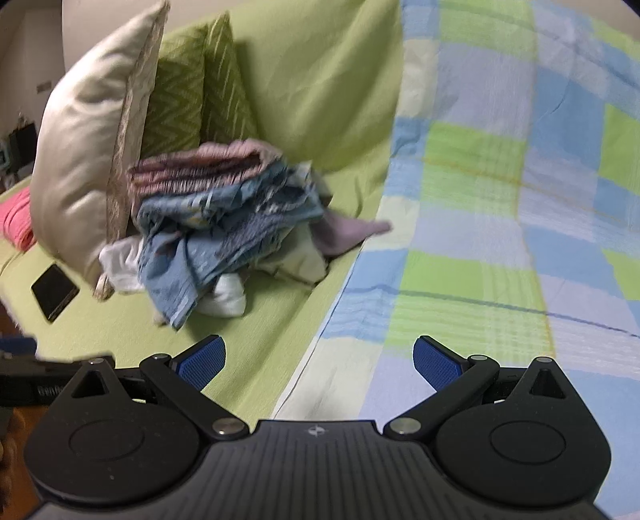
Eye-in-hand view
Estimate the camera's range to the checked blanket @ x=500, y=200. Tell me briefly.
Looks like 43 centimetres.
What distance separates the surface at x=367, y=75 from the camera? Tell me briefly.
48 centimetres, roughly.
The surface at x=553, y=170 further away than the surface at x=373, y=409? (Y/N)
Y
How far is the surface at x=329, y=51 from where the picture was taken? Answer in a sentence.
It's 47 centimetres away.
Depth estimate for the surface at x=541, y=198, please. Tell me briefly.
Close to 40 centimetres.
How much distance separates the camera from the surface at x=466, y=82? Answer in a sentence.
I'd say 38 centimetres.
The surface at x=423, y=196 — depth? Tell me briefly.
Maybe 47 centimetres.
